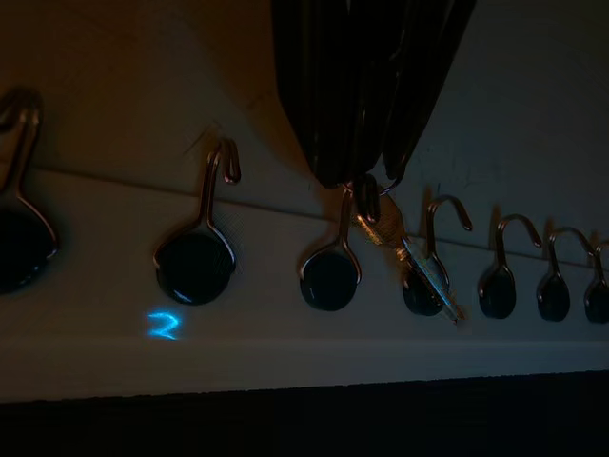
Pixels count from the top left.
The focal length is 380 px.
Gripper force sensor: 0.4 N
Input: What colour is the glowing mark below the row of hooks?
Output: bright blue
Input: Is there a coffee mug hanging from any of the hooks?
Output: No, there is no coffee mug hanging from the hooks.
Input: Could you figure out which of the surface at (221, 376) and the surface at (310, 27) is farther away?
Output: the surface at (221, 376)
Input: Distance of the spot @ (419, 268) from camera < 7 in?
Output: yes
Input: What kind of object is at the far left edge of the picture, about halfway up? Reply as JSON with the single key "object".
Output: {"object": "hook"}
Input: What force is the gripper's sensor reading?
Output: The gripper's force sensor reads 0.4 N.
